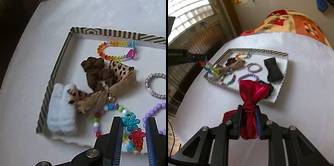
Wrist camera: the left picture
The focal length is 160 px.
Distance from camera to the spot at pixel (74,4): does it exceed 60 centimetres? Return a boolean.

False

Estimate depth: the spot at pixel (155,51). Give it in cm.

32.1 centimetres

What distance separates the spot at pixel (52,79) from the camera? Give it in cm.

29.3 centimetres

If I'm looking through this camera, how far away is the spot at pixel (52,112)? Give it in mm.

259 millimetres

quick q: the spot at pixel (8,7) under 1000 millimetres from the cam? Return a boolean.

True

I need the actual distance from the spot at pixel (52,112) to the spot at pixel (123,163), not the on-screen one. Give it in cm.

13.9 centimetres

